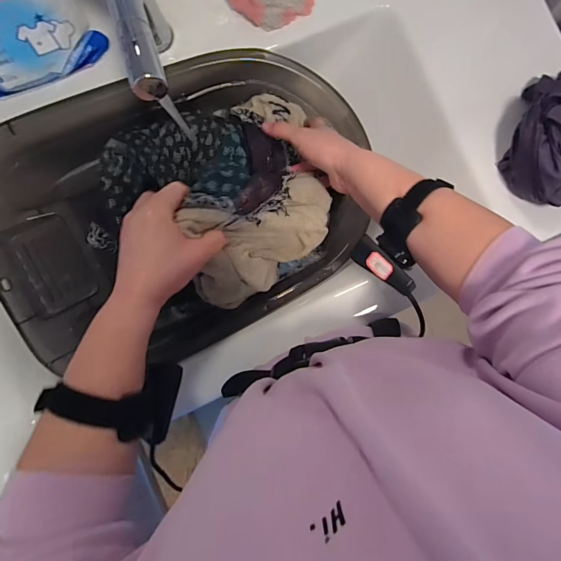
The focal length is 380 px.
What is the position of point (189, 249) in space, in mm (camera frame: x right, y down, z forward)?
(-83, -32, 376)

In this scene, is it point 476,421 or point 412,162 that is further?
point 412,162

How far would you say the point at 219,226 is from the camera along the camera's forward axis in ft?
1.28

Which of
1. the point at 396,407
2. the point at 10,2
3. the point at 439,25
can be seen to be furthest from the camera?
the point at 439,25

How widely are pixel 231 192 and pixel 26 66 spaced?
287mm

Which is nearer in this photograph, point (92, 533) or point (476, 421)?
point (476, 421)

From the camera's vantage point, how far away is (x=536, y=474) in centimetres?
16.8

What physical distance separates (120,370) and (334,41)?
0.47m

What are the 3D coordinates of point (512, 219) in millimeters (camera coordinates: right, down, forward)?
(302, -80, 457)

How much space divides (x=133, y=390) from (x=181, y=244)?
130 millimetres

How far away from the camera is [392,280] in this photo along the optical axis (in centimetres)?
36.5

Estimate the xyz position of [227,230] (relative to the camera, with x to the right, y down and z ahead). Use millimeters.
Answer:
(-53, -56, 412)

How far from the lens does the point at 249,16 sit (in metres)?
0.46

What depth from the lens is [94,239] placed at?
0.48 m

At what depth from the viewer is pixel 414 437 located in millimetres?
210

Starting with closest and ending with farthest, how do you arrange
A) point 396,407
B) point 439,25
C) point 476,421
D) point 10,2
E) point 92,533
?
point 476,421 → point 396,407 → point 92,533 → point 10,2 → point 439,25

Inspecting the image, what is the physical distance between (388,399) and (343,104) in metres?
0.41

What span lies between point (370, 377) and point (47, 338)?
39.0 centimetres

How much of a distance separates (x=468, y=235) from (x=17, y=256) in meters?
0.49

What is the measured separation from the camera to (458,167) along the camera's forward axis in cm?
46.6

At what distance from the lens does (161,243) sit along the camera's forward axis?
36.2cm

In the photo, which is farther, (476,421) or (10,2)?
(10,2)

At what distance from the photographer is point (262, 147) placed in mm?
493
